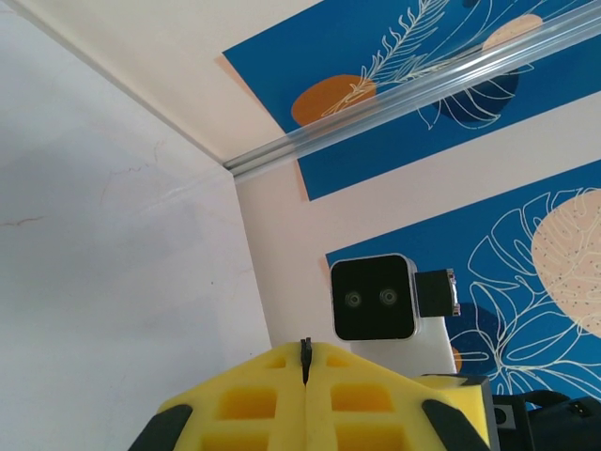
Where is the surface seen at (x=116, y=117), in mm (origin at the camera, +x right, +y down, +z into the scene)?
(-222, -127, 442)

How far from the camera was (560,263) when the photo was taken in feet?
1.866

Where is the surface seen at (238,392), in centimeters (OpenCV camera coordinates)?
(-1.2, 3.3, 7.1)

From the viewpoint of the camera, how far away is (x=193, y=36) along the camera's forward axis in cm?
47.2

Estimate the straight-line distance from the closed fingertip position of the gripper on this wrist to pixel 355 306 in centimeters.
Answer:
9.6

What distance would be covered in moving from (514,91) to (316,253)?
0.461m

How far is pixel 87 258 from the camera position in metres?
0.329

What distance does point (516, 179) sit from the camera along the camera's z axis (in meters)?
0.621

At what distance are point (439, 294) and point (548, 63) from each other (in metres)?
0.682

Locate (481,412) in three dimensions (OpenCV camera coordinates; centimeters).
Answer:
(5.1, 5.3, 10.3)

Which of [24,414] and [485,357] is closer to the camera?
[24,414]

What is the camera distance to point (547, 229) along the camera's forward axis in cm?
58.6

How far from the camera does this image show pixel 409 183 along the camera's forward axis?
2.223 ft

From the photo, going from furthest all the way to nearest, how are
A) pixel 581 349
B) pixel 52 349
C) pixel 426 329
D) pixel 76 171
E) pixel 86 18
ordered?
pixel 581 349
pixel 86 18
pixel 76 171
pixel 52 349
pixel 426 329

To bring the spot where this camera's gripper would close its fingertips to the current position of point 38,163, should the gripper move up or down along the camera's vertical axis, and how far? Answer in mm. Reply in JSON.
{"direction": "up", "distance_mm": 87}

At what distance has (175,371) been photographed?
384 mm

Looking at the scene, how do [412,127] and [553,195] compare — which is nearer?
[553,195]

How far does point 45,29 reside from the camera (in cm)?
39.0

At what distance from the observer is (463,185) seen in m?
0.647

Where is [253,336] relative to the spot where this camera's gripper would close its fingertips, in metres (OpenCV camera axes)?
(-0.078, 0.144, 0.487)

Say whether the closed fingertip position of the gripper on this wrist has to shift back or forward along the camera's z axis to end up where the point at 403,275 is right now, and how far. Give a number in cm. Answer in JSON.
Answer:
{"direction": "forward", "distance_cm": 8.8}

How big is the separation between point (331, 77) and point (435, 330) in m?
0.533

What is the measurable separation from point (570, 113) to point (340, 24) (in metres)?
0.425

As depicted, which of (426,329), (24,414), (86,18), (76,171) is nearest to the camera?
(426,329)

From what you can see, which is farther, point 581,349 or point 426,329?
point 581,349

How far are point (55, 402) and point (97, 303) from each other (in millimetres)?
85

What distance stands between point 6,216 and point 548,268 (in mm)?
681
